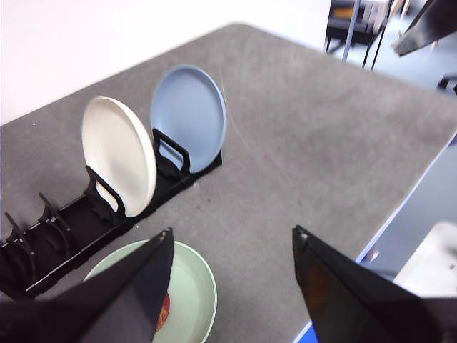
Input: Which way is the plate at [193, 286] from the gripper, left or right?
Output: That's left.
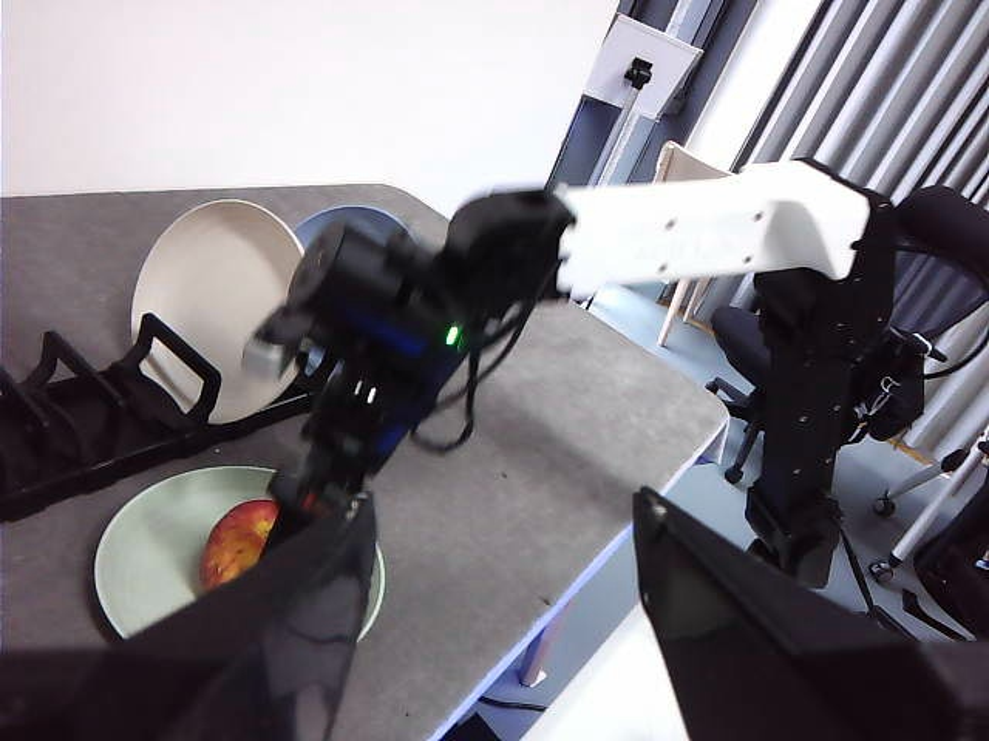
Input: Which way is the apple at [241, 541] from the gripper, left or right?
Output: That's left.
